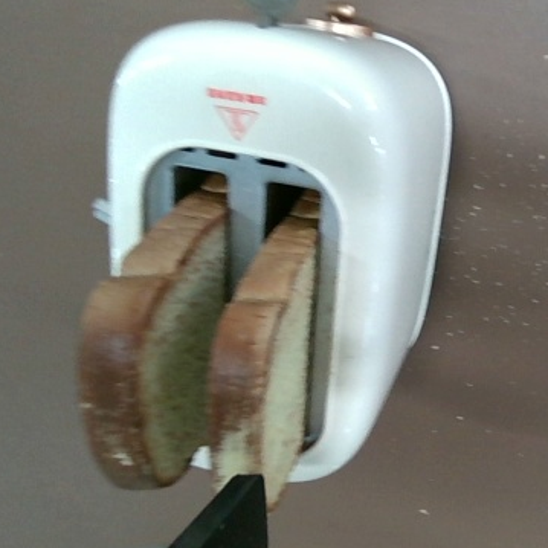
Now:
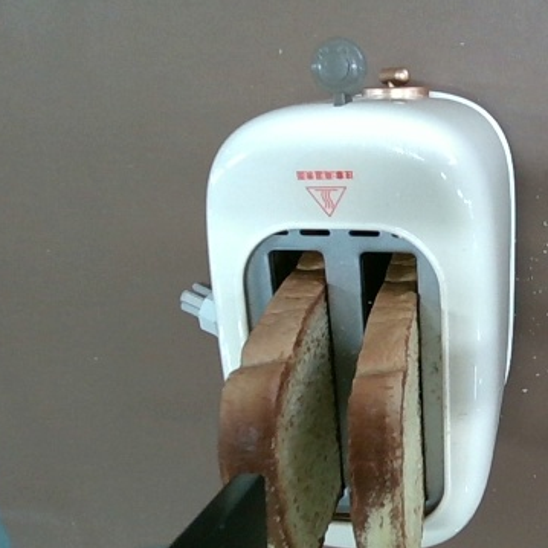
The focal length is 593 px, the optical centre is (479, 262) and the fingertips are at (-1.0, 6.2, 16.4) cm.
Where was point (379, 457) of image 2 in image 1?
[240, 382]
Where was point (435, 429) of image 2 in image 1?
[323, 368]
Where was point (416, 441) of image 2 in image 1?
[297, 376]
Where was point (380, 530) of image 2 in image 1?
[234, 454]
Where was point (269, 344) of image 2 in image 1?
[151, 257]
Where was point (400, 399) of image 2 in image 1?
[272, 329]
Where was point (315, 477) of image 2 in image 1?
[189, 397]
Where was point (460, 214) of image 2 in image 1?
[370, 160]
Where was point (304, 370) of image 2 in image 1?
[188, 289]
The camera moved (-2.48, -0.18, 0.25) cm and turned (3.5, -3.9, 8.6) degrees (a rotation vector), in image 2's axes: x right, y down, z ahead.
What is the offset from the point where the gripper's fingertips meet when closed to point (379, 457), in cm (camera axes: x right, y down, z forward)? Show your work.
In image 1: (240, 382)
Lens distortion: small
Corrected for the turn = (240, 382) rotated by (-3.5, 3.9, -8.6) degrees = (305, 448)
Shift in x = 305 - 379 = -74 px
Pixels from centre = 305 - 479 = -174 px
Depth = (focal length * move right - pixels from centre * move ahead) / shift = (593 * (-2.48) - (-174) * 0.25) / (-74) = (-1470.64 - (-43.5)) / (-74) = -1427.14 / (-74) = 19.3 cm
Right of the camera = (x - centre x) * depth / focal length = (379 - 479) * 19.3 / 593 = -3.3 cm
Down from the camera = (y - centre y) * depth / focal length = (457 - 262) * 19.3 / 593 = 6.3 cm
Offset = (right, down, depth) - fingertips = (-3.3, 6.3, 19.3) - (-1.0, 6.2, 16.4) = (-2.3, 0.1, 2.9) cm
Would the fingertips close on that exact spot? no
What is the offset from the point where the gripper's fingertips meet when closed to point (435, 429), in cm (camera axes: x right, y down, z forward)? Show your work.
In image 1: (323, 368)
Lens distortion: small
Corrected for the turn = (323, 368) rotated by (-3.5, 3.9, -8.6) degrees = (384, 423)
Shift in x = 384 - 435 = -51 px
Pixels from centre = 384 - 479 = -95 px
Depth = (focal length * move right - pixels from centre * move ahead) / shift = (593 * (-2.48) - (-95) * 0.25) / (-51) = (-1470.64 - (-23.75)) / (-51) = -1446.89 / (-51) = 28.4 cm
Right of the camera = (x - centre x) * depth / focal length = (435 - 479) * 28.4 / 593 = -2.1 cm
Down from the camera = (y - centre y) * depth / focal length = (429 - 262) * 28.4 / 593 = 8.0 cm
Offset = (right, down, depth) - fingertips = (-2.1, 8.0, 28.4) - (-1.0, 6.2, 16.4) = (-1.1, 1.8, 12.0) cm
Would the fingertips close on that exact spot? no
